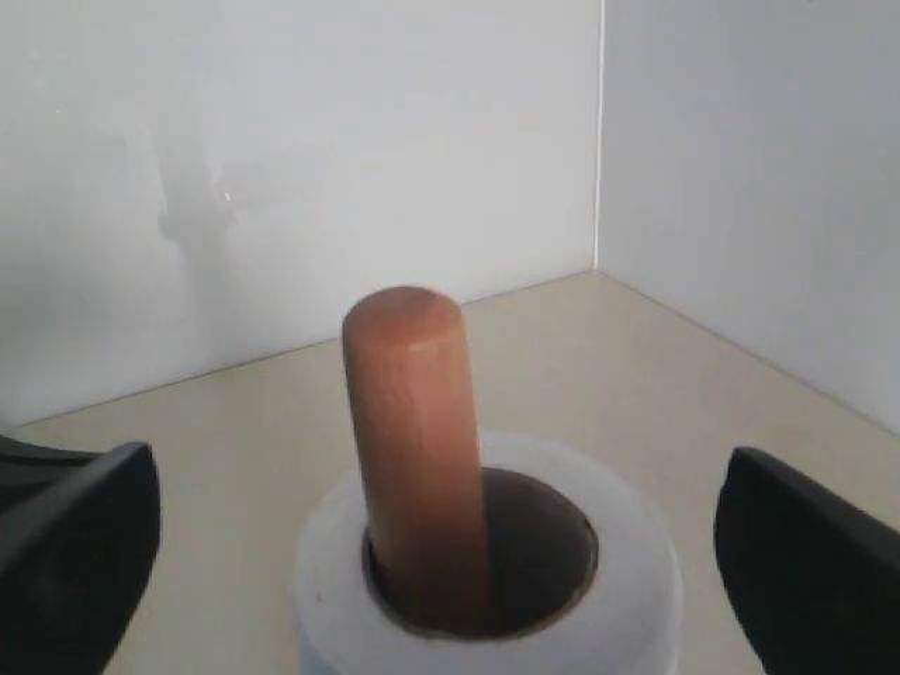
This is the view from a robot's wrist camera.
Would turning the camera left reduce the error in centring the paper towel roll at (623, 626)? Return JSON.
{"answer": "no"}

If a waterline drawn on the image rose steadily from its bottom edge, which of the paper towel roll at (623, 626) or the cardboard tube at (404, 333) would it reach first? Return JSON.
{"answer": "the paper towel roll"}

